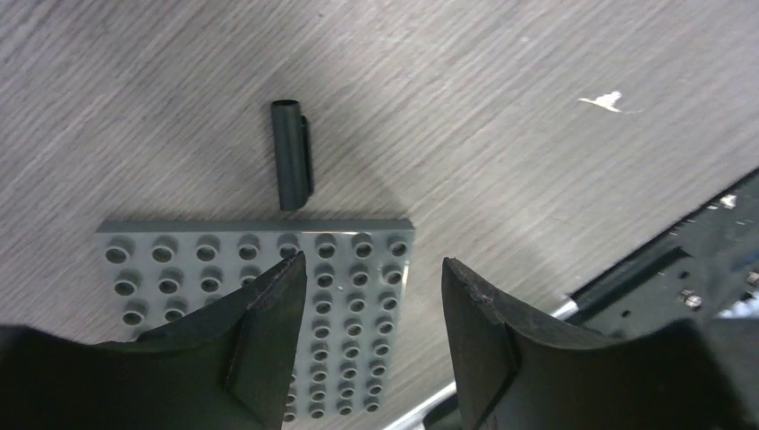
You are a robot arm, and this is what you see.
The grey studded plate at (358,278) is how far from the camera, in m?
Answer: 0.185 metres.
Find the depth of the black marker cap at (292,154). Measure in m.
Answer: 0.145 metres.
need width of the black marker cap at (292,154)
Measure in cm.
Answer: 1.3 centimetres.
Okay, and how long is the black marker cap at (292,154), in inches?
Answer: 1.7 inches.
